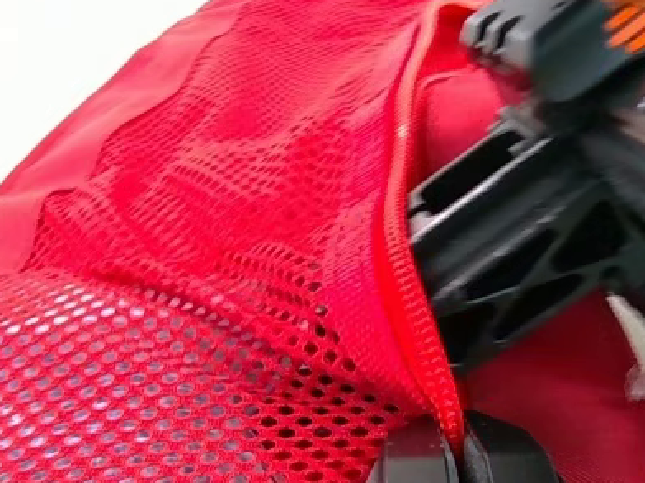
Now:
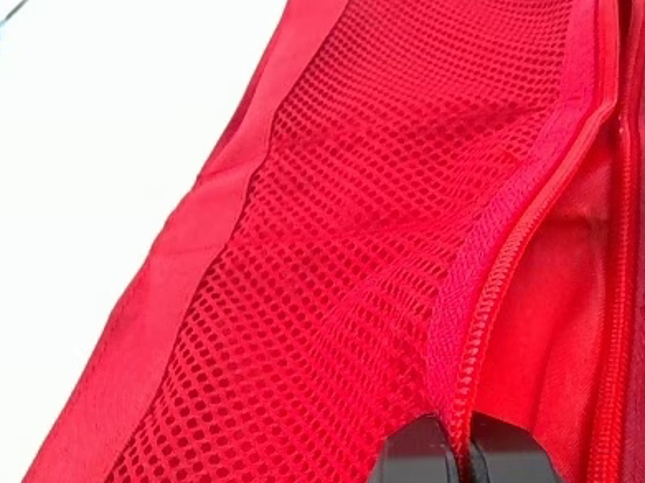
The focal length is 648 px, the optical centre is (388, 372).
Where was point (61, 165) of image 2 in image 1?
[76, 51]
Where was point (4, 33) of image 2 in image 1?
out of view
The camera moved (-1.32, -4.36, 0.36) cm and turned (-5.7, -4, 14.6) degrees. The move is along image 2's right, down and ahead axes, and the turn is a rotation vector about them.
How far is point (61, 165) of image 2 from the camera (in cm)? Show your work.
Match in image 1: (76, 51)
Lens distortion: small
Corrected for the turn = (76, 51) rotated by (5.7, 4, -14.6) degrees = (37, 67)
Disparity in y = 67 - 165 = -98 px
Pixels from centre = 67 - 372 = -305 px
Depth = (focal length * move down - pixels from centre * move ahead) / disparity = (648 * (-4.36) - (-305) * 0.36) / (-98) = (-2825.28 - (-109.8)) / (-98) = -2715.48 / (-98) = 27.7 cm
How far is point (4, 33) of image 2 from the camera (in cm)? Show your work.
Match in image 1: out of view, so can't triangulate
Depth ~ 41.0 cm
